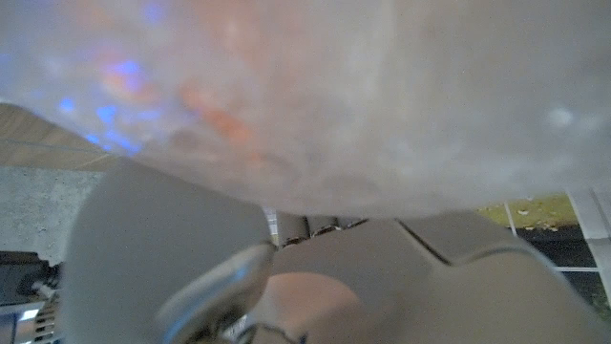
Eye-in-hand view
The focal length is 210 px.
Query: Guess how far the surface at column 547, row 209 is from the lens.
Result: It's 14 inches away.
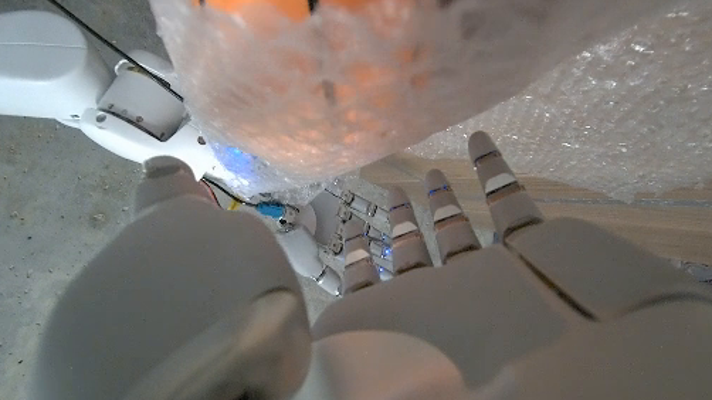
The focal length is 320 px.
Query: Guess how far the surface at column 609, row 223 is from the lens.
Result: It's 17 inches away.
